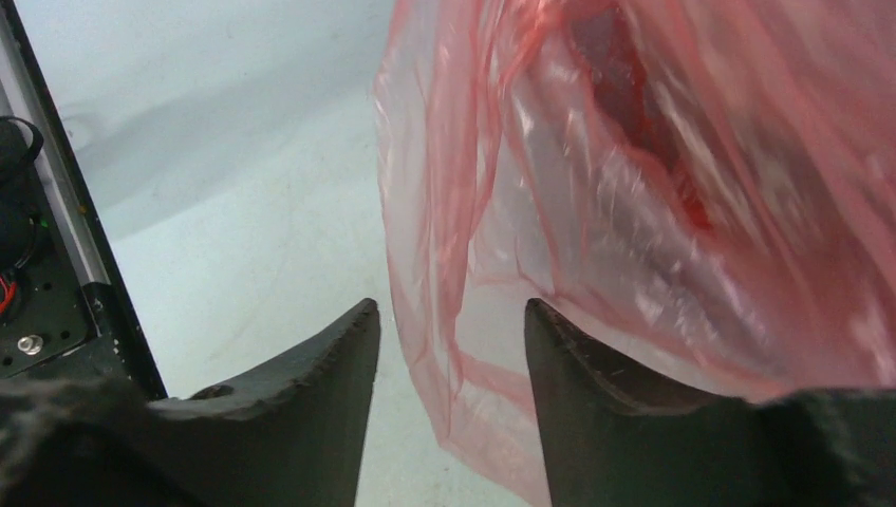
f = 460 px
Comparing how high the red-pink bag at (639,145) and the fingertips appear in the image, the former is higher.
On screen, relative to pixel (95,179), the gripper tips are lower.
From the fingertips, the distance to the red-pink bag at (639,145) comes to 15.8 centimeters.
